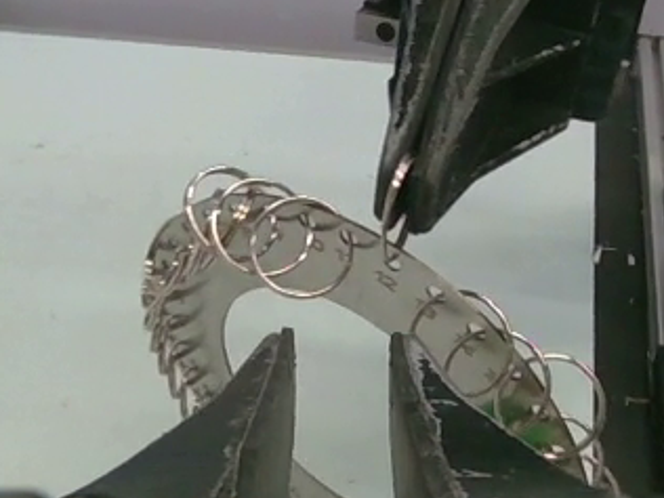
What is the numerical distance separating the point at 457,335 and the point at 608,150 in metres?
0.55

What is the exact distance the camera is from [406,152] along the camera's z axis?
173mm

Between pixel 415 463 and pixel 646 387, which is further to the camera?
pixel 646 387

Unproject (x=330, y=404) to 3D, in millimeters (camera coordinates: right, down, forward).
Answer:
(0, 96, 508)

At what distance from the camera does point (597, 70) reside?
8.59 inches

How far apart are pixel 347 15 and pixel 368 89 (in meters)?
0.13

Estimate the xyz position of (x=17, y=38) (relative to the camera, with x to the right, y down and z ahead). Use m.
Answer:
(-0.317, -0.213, 0.834)

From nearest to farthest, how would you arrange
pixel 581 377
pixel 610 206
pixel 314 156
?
pixel 581 377 < pixel 610 206 < pixel 314 156

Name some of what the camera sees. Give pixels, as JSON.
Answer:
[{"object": "hoop", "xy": [372, 286]}]

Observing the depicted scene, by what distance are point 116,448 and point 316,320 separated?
15.2cm

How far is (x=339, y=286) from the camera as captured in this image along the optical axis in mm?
177

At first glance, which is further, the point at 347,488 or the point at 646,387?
the point at 646,387

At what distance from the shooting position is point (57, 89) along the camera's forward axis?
767 mm

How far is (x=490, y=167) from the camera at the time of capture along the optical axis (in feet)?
0.67

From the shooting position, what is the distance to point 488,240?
601 mm

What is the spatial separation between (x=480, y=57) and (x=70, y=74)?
0.68 meters

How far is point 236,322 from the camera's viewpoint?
0.56 m

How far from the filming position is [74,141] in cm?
70.9
